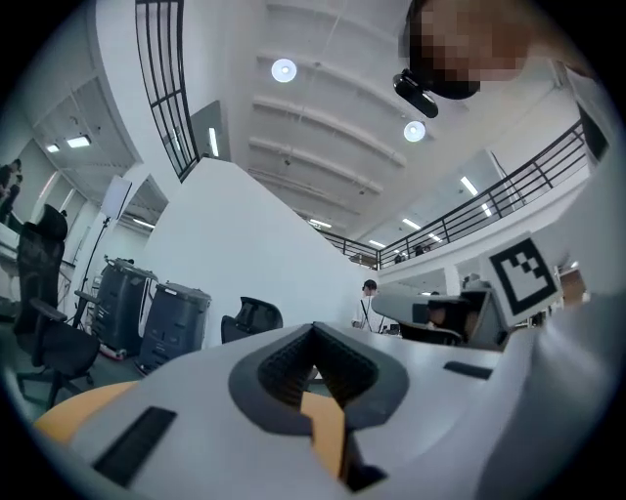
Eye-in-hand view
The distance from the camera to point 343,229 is 9.83 metres.
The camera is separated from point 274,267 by 2.53 metres.
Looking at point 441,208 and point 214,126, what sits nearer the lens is point 214,126.
